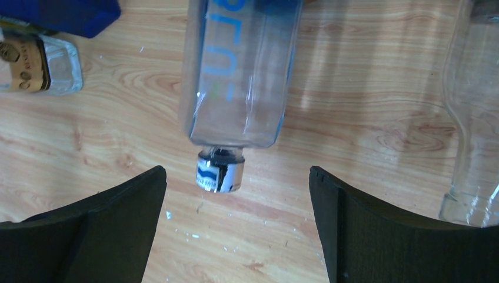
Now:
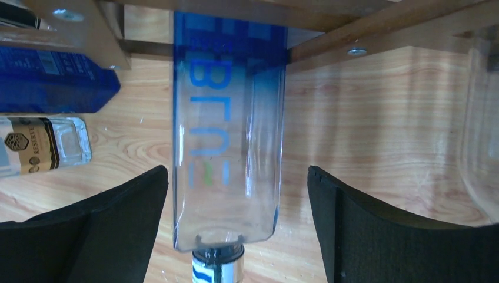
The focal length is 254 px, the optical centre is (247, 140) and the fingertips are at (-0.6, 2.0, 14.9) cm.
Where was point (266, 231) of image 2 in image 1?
[267, 142]
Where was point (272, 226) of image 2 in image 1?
[273, 137]
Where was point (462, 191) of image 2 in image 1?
[432, 126]
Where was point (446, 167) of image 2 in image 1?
[422, 104]
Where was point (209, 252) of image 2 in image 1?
[214, 153]
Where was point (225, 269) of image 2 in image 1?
[229, 168]
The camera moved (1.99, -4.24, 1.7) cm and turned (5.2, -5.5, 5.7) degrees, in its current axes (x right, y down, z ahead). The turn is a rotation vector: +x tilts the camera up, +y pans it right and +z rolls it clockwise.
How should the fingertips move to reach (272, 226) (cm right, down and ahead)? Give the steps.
Same point in image 1: (273, 137)
Lens distortion: small
With the camera's turn undone = (273, 137) rotated by (-5.2, 5.5, -5.7) degrees = (299, 156)
Parallax in y = 156 − 226 = -70 px
Pixels from centre = 156 − 140 = 16 px
Depth = (focal length × move down − pixels from centre × move ahead) / parallax = (254 × (-4.24) − 16 × 1.7) / (-70) = (-1076.96 − 27.2) / (-70) = -1104.16 / (-70) = 15.8 cm
Right of the camera = (x − centre x) × depth / focal length = (272 − 247) × 15.8 / 254 = 1.6 cm
Down from the camera = (y − centre y) × depth / focal length = (226 − 140) × 15.8 / 254 = 5.3 cm
Offset = (right, down, depth) − fingertips = (1.6, 5.3, 15.8) − (-0.6, 2.0, 14.9) = (2.2, 3.3, 0.9) cm
Between the fingers? no
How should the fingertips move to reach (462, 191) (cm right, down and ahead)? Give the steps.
Same point in image 1: (432, 126)
Lens distortion: small
With the camera's turn undone = (432, 126) rotated by (-5.2, 5.5, -5.7) degrees = (470, 128)
Parallax in y = 128 − 191 = -63 px
Pixels from centre = 128 − 140 = -12 px
Depth = (focal length × move down − pixels from centre × move ahead) / parallax = (254 × (-4.24) − (-12) × 1.7) / (-63) = (-1076.96 − (-20.4)) / (-63) = -1056.56 / (-63) = 16.8 cm
Right of the camera ≈ 14.4 cm
Down from the camera ≈ 3.5 cm
Offset = (right, down, depth) − fingertips = (14.4, 3.5, 16.8) − (-0.6, 2.0, 14.9) = (15.0, 1.5, 1.9) cm
Between the fingers? no
